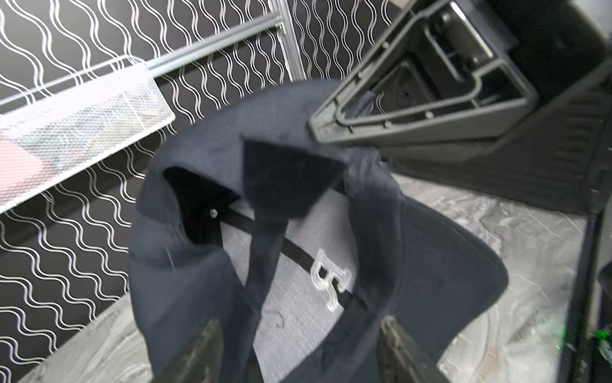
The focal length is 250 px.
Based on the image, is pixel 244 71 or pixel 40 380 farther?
pixel 244 71

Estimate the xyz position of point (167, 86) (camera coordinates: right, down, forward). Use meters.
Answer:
(-0.325, -0.230, 0.582)

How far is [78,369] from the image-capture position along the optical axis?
1.550 ft

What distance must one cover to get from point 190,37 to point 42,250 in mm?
529

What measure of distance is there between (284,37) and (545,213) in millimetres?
748

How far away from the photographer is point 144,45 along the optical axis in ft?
1.735

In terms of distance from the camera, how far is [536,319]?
0.351 m

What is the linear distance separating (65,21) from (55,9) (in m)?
0.018

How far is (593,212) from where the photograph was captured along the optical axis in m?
0.431

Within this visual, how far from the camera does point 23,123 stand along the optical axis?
356 mm

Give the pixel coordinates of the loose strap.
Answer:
(266, 234)

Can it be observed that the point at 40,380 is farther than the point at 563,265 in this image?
Yes

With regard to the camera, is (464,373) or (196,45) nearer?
(464,373)

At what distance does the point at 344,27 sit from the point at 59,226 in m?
0.760

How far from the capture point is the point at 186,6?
1.858 feet

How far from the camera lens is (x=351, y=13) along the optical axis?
23.67 inches

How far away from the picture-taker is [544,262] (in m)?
0.403

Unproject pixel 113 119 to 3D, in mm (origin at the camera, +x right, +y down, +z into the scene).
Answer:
(-331, -115, 425)
